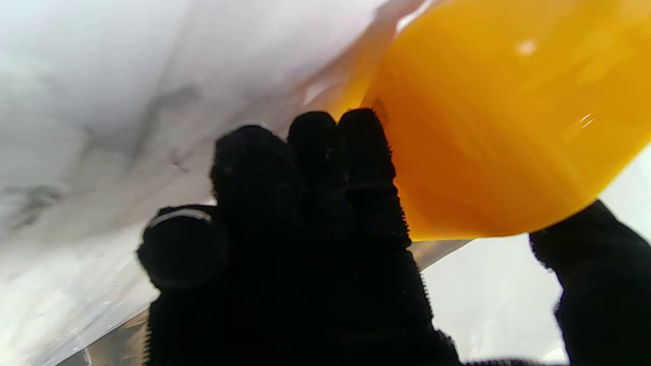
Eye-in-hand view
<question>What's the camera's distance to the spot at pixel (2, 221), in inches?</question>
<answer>Roughly 2.5 in from the viewpoint.</answer>
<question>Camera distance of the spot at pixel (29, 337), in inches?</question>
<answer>7.1 in or so.</answer>
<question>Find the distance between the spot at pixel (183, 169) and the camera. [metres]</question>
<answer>0.092 m or so.</answer>
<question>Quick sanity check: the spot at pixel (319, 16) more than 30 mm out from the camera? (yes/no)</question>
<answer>yes</answer>
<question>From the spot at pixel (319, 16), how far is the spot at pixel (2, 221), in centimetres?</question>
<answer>About 8.9 cm apart.</answer>
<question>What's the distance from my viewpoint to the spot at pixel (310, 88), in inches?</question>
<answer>Estimated at 3.5 in.</answer>
